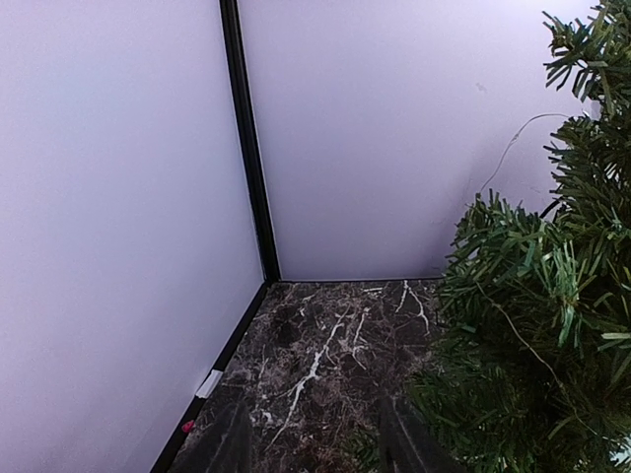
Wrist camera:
the spot at (131, 307) observed depth (cm): 37.1
the spot at (280, 312) z distance from camera (cm): 65.1
camera-to-spot at (52, 166) distance (cm): 26.4
